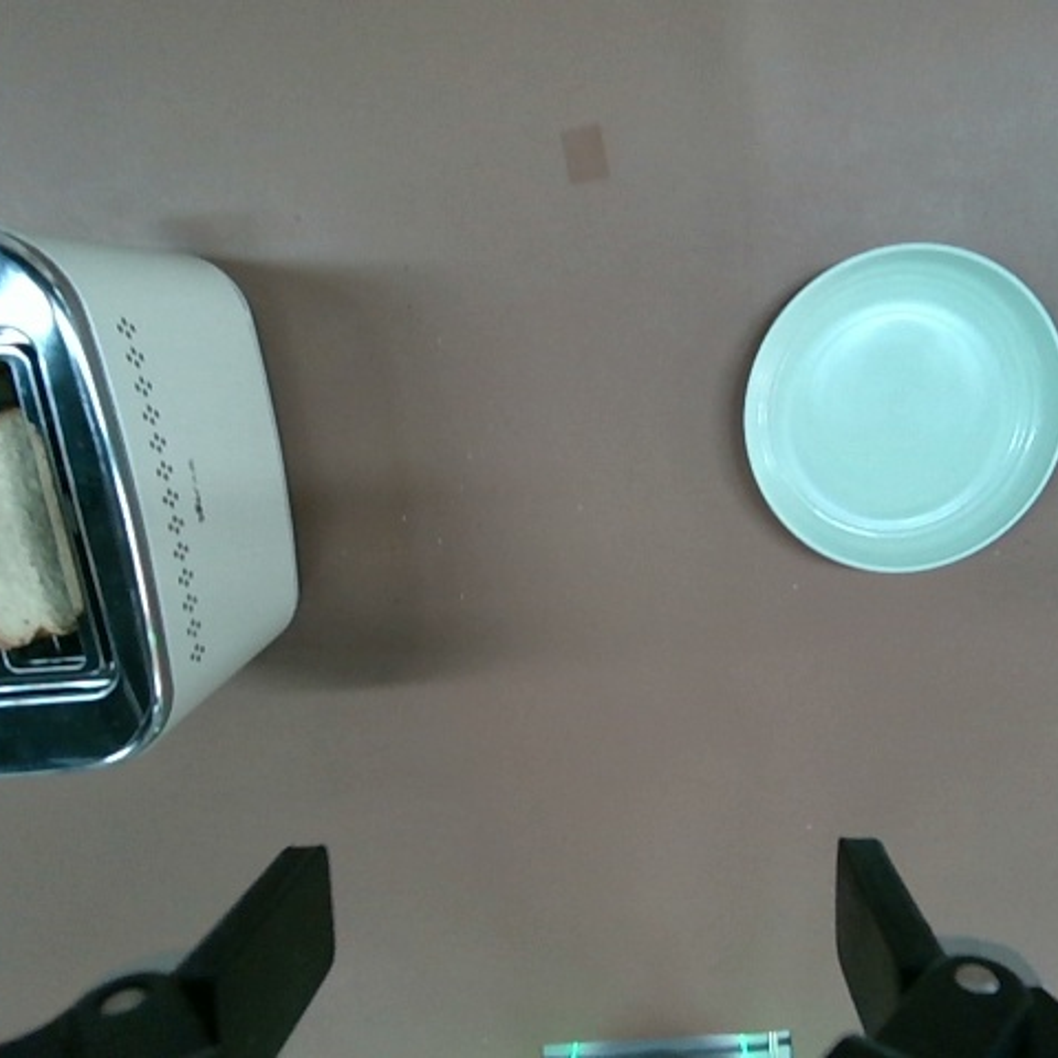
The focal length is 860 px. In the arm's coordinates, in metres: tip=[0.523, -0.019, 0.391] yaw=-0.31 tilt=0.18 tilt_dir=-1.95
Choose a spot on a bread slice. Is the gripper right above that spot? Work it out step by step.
Bread slice: at (7, 594)
Spot straight below the gripper: (634, 471)
Error right in the picture ~ -0.262 m
Error up in the picture ~ -0.008 m
Picture right, in the arm's axes = (cos(yaw), sin(yaw)) = (cos(-0.31), sin(-0.31)) = (0.952, -0.305)
Picture up, in the arm's axes = (-sin(yaw), cos(yaw)) = (0.305, 0.952)
Move = error right * picture right + error up * picture up = -0.262 * (0.952, -0.305) + (-0.008) * (0.305, 0.952) = (-0.252, 0.072) m
Target = tip + move = (0.523, -0.019) + (-0.252, 0.072) = (0.271, 0.053) m
Distance to move = sqrt((-0.252)**2 + 0.072**2) = 0.262 m
Lined up (within 0.02 m)? 0.262 >= 0.02, so no
